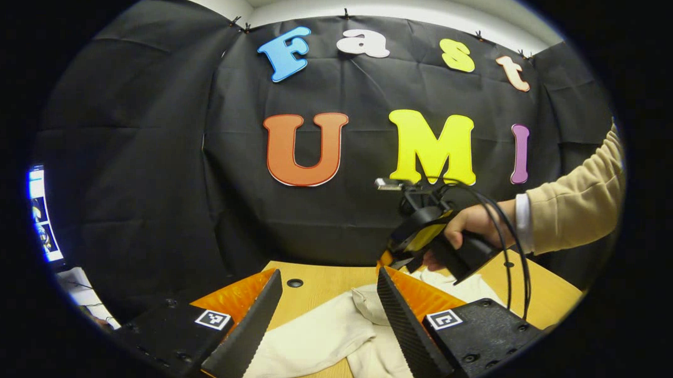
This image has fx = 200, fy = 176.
Q1. Can you tell how far point (255,191) is from the camera?
a: 1411 mm
b: 707 mm
c: 999 mm
A1. b: 707 mm

Q2. Checking: how far is point (376,138) from point (255,191)?
a: 221 mm
b: 1067 mm
c: 486 mm
A2. c: 486 mm

Q3. How much is the distance from point (407,52) to point (246,172)?
a: 880 mm
b: 527 mm
A3. a: 880 mm

Q4. Could you tell me how far apart point (304,133) and point (231,98) really are?
a: 768 mm
b: 380 mm
A4. b: 380 mm

Q5. What is the distance between the camera and point (231,98)?
a: 1146 mm
b: 665 mm
A5. b: 665 mm

